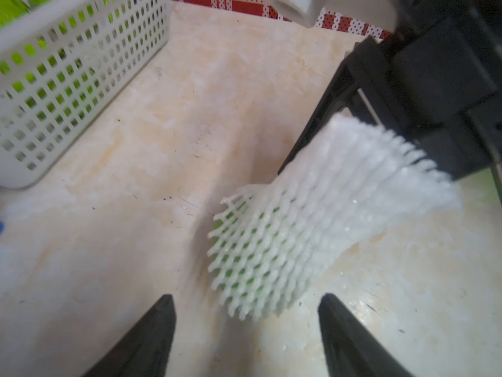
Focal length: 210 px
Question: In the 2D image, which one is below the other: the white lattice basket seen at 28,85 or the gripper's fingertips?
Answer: the gripper's fingertips

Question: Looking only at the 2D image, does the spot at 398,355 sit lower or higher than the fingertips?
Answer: lower

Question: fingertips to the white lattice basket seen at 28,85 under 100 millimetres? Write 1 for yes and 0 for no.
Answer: 0

